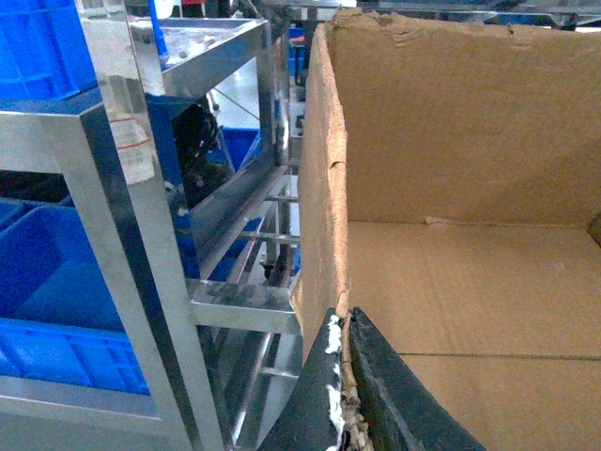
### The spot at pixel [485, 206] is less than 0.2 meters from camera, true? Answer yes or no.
No

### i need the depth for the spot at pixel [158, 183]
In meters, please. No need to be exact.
The camera is separated from the spot at pixel [158, 183] by 0.35 meters.

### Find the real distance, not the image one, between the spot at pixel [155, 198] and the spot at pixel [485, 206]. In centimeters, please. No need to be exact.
The distance of the spot at pixel [155, 198] from the spot at pixel [485, 206] is about 32 centimeters.

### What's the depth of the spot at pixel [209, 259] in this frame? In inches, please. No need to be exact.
The range from the camera to the spot at pixel [209, 259] is 21 inches.

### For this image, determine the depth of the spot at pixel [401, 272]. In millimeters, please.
The distance between the lens and the spot at pixel [401, 272] is 347 millimeters.

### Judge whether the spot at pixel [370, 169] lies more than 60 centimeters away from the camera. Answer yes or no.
No

